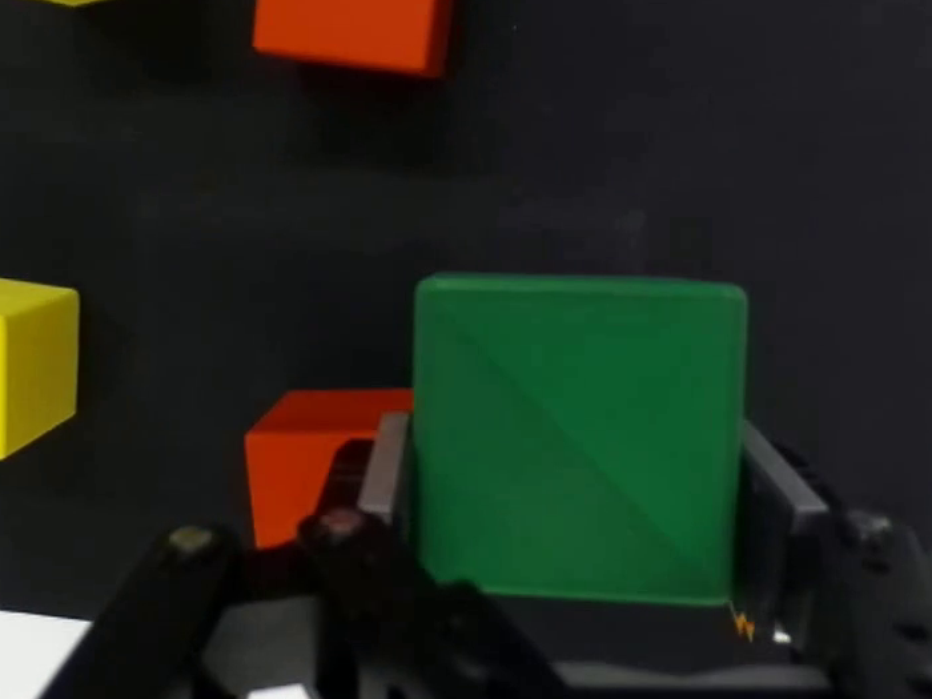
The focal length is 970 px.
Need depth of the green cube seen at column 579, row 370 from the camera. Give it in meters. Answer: 0.154 meters
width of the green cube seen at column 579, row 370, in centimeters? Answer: 5.1 centimeters
